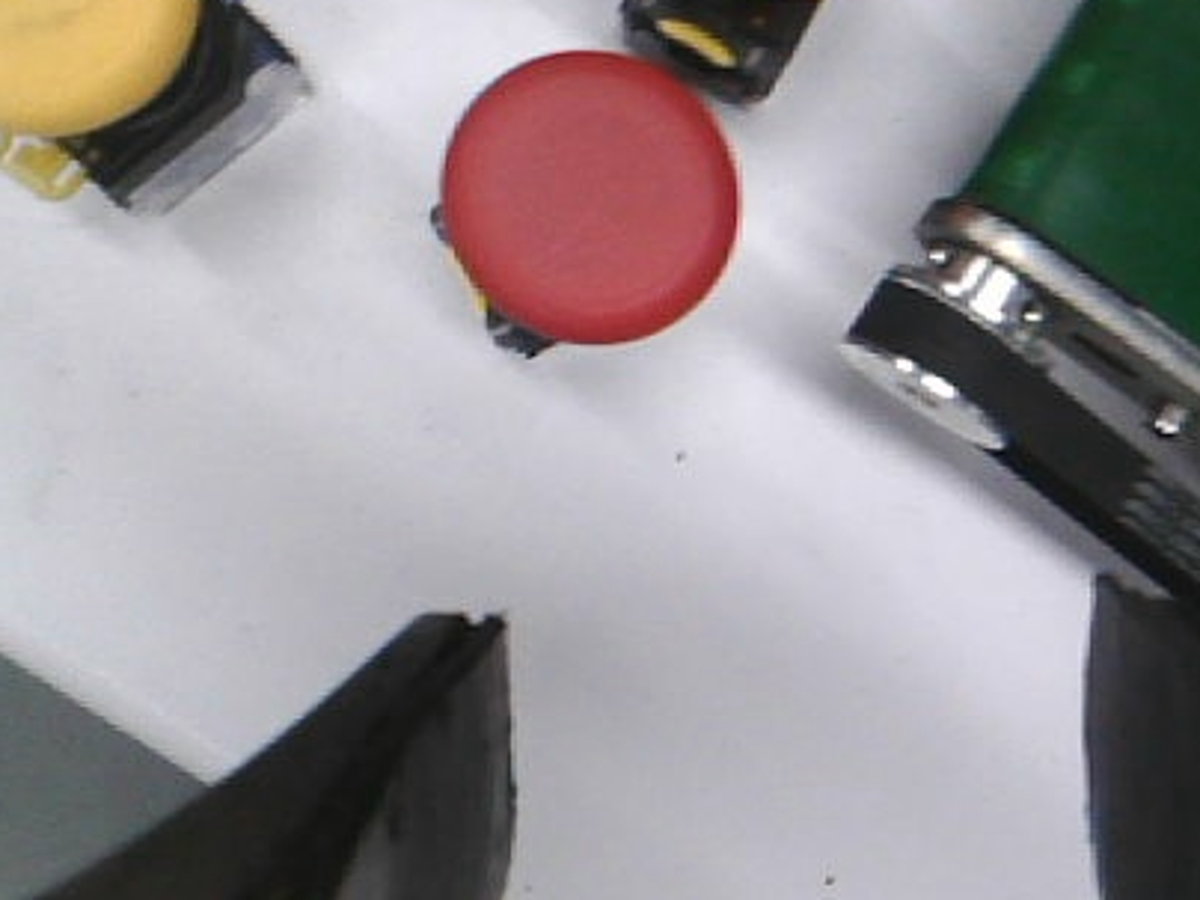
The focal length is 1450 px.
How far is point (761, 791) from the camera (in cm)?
26.4
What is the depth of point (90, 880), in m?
0.076
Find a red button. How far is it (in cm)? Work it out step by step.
Position in the image: (592, 185)
Endpoints: (444, 197), (738, 197)
Apparent span = 738 - 444 = 294 px
Physical span ≈ 3.7 cm
Depth = focal length · physical span / apparent span = 1450 · 3.7 / 294 = 18.2 cm
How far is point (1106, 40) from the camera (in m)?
0.206
